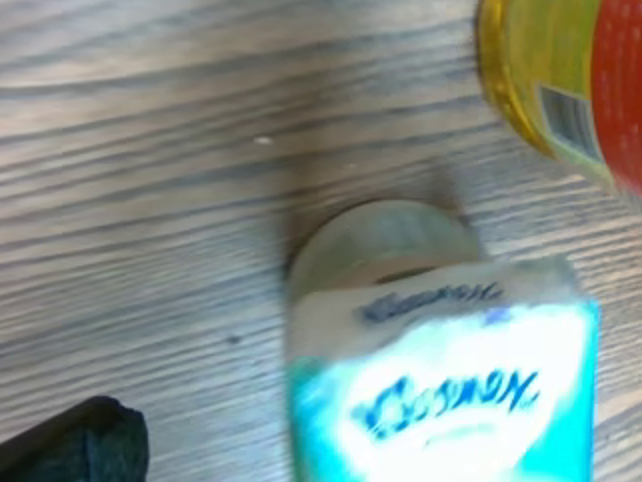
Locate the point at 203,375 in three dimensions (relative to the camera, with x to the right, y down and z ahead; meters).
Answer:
(-0.037, 0.043, 0.224)

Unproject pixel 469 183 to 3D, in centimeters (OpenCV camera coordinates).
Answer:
(4.8, -1.9, 20.4)

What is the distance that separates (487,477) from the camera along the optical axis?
104 millimetres

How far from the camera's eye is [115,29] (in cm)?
18.6

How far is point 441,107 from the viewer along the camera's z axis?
0.195 metres

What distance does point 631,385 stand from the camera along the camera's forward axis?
236 millimetres

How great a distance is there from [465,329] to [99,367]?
0.153m

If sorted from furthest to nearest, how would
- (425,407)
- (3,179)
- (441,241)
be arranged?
1. (3,179)
2. (441,241)
3. (425,407)

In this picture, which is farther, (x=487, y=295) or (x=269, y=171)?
(x=269, y=171)

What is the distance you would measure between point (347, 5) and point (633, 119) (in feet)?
0.337

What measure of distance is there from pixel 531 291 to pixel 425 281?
19 mm

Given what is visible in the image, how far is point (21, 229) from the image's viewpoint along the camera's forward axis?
8.06 inches

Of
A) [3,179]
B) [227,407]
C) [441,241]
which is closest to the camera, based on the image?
[441,241]

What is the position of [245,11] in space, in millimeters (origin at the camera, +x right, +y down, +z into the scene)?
(-20, -64, 184)

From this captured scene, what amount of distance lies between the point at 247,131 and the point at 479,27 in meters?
0.075

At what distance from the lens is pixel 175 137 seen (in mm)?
196

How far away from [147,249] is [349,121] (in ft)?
0.235

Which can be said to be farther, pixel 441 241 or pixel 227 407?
pixel 227 407

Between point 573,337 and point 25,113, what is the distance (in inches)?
6.26

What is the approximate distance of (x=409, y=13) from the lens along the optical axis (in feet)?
0.609

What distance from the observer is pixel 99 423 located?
96mm

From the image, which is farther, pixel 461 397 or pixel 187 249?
pixel 187 249

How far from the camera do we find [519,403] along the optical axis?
0.334 ft
